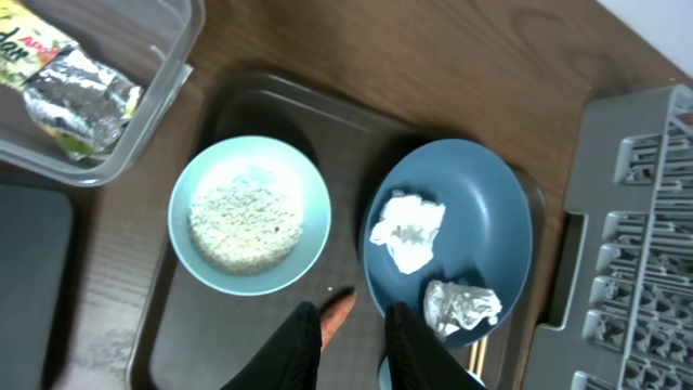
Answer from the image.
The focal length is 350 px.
> Exercise: find the lateral displacement from the fingertips to the wrapper at pixel (69, 70).
(1) left: 0.199 m
(2) right: 0.199 m
1
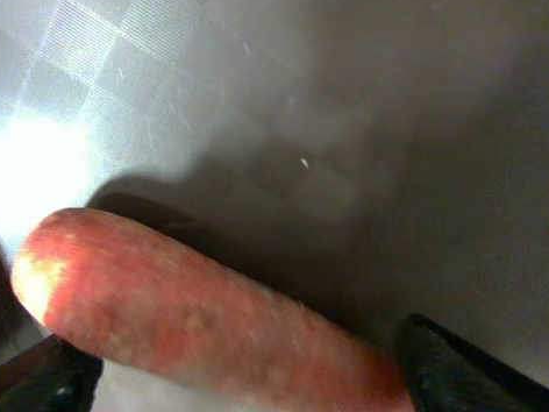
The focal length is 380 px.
> Exercise: find the lateral displacement from the fingertips to the small orange carrot at pixel (185, 313). Measure in m.
Left: 0.011 m.
